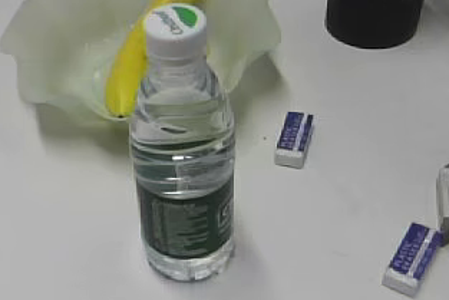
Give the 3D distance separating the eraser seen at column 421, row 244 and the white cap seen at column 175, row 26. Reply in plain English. The real-world distance between the eraser seen at column 421, row 244 and the white cap seen at column 175, row 26 is approximately 216 millimeters.
